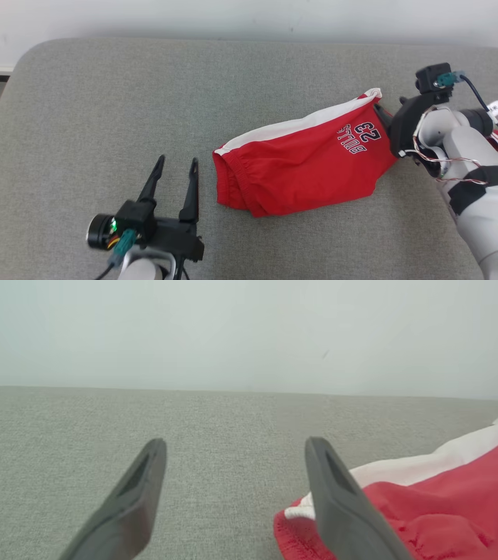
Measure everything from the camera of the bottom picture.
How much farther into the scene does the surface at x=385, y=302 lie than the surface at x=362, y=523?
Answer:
48.8 cm.
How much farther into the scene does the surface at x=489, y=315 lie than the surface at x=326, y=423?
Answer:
24.2 cm.
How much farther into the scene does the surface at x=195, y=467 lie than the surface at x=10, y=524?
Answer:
6.6 cm.
